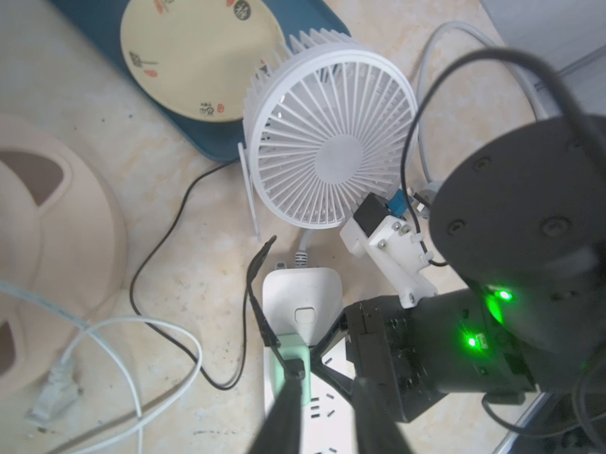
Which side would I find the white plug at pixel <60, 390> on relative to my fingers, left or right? It's left for the white plug at pixel <60, 390>.
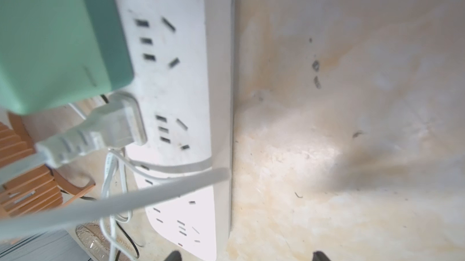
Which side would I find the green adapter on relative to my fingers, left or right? It's left for the green adapter.
